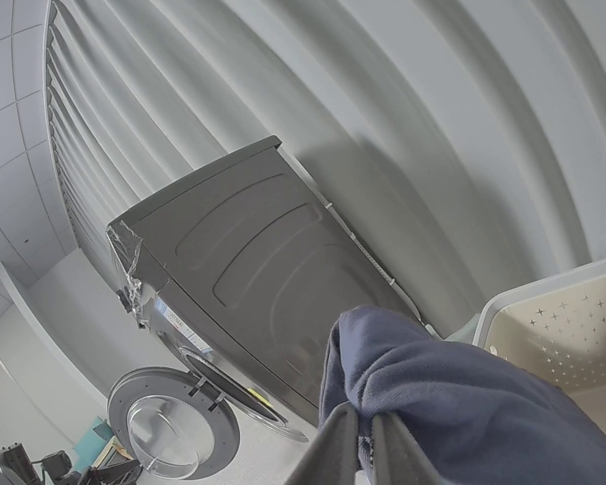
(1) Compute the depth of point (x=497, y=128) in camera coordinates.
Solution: 42.3 centimetres
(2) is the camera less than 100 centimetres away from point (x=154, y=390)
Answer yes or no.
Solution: Yes
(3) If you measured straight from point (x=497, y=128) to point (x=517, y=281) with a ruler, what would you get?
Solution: 45.8 centimetres
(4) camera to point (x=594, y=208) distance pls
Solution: 37.8 centimetres
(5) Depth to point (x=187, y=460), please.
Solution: 72.5 centimetres
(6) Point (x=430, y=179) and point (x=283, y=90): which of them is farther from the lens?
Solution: Point (x=283, y=90)
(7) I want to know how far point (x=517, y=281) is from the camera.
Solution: 60.0 centimetres
